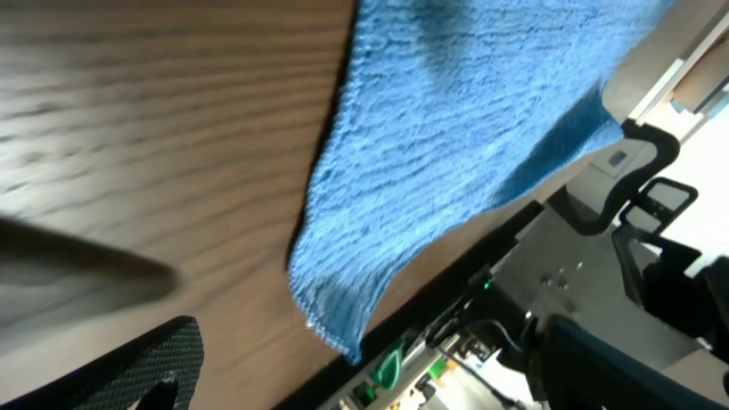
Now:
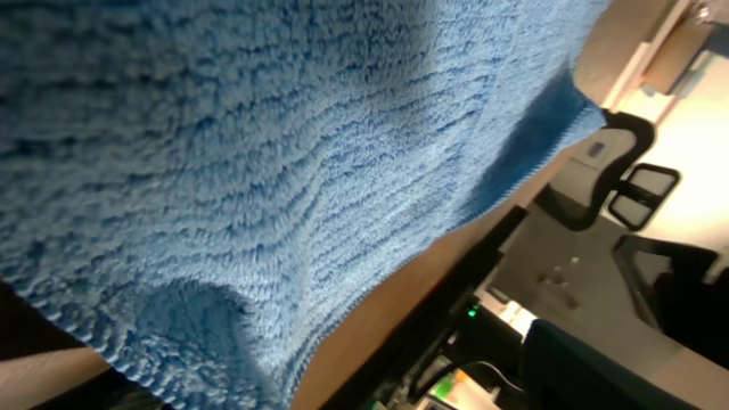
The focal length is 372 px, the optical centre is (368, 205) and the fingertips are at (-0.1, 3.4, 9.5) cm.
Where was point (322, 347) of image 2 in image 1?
[394, 280]
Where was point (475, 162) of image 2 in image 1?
[513, 158]
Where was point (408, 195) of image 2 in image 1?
[467, 176]
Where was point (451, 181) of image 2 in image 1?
[494, 169]
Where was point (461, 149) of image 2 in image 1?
[506, 147]
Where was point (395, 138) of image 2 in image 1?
[474, 136]
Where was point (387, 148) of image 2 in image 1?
[468, 142]
